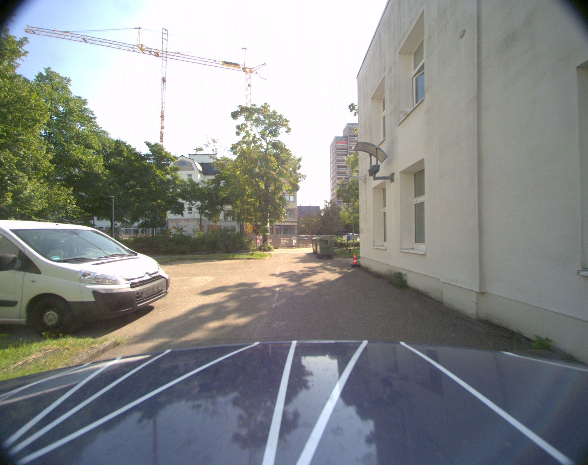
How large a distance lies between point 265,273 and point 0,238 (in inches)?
273

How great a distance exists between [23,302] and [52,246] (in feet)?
3.47

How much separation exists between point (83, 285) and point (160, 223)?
16505 mm

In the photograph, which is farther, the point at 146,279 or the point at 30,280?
the point at 146,279

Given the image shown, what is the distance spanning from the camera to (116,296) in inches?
137

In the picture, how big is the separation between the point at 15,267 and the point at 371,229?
8671 millimetres

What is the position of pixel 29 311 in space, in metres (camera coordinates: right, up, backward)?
(-4.01, -1.19, -3.20)

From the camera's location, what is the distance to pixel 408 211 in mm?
5951

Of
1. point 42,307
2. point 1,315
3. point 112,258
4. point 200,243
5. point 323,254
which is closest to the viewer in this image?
point 1,315

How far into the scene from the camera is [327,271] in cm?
995

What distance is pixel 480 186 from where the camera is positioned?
3.32 metres

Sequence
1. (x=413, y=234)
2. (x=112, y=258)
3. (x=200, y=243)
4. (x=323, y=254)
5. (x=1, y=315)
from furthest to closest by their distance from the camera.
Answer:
(x=200, y=243)
(x=323, y=254)
(x=413, y=234)
(x=112, y=258)
(x=1, y=315)

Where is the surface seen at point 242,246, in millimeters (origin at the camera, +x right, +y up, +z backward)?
(-4737, -1351, -19646)

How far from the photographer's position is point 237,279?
799 cm

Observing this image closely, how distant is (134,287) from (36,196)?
12123mm

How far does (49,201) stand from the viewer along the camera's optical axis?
10.7m

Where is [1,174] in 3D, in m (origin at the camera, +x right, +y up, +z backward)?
(-11.14, 2.22, -8.14)

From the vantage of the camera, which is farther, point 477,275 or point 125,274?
point 125,274

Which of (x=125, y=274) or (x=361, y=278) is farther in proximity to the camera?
(x=361, y=278)

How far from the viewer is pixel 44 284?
316 centimetres

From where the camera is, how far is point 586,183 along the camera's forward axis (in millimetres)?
2186

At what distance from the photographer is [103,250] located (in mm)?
4651

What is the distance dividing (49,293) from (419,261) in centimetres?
744
